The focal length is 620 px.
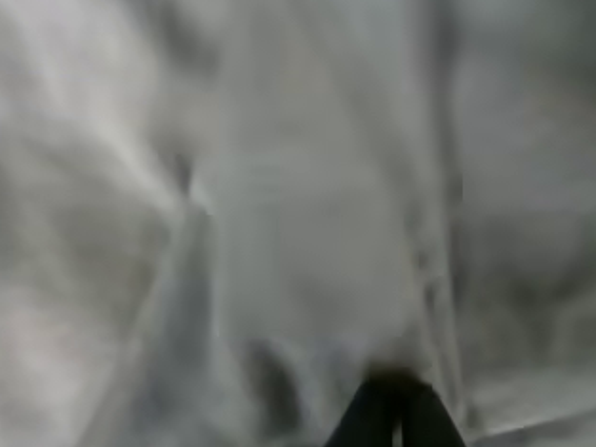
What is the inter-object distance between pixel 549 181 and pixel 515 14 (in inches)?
1.09

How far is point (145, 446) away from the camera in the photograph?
4.83 inches

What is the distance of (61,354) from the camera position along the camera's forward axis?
0.390 feet

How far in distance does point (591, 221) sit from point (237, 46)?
6.3 centimetres

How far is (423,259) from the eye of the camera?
101 millimetres

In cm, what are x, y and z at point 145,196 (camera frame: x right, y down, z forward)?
(-2.4, -0.4, 10.5)

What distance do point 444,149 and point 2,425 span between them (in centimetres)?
9.6

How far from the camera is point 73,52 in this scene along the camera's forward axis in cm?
9.6

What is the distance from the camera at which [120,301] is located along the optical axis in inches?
4.47

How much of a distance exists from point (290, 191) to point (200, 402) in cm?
4.4

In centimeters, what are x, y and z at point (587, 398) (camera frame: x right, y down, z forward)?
(5.5, 3.3, 11.1)

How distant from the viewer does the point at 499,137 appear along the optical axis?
0.094m

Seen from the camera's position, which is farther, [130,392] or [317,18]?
[130,392]

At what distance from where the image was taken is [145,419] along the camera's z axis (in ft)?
0.394

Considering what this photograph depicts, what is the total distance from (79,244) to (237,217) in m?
0.028

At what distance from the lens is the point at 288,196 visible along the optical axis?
100 millimetres

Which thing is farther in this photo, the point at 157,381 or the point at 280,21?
the point at 157,381

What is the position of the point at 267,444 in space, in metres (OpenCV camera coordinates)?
(-0.005, 0.040, 0.117)

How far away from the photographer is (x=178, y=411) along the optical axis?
118 mm

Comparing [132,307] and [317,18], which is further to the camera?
[132,307]

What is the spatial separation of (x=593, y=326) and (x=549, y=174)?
0.031 metres
